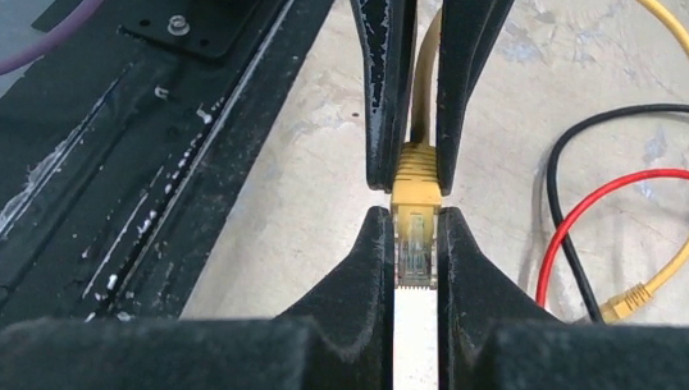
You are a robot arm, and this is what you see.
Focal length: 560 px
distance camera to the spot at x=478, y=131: 369 mm
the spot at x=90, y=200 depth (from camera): 318 mm
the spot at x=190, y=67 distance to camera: 370 mm
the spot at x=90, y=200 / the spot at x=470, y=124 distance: 232 mm
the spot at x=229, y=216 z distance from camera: 325 mm
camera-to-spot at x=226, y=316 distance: 307 mm
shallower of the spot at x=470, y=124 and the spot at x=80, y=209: the spot at x=80, y=209
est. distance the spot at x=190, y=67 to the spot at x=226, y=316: 163 mm
